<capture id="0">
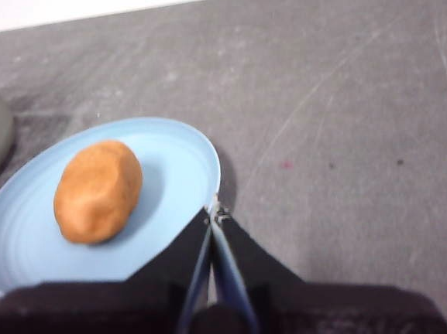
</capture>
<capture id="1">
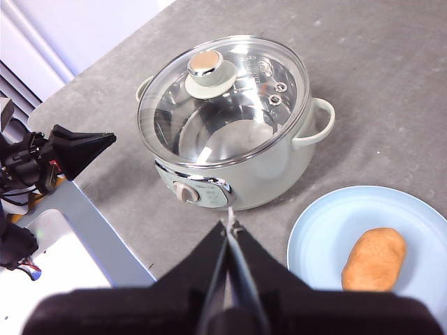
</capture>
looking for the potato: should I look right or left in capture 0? Left
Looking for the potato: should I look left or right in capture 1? Right
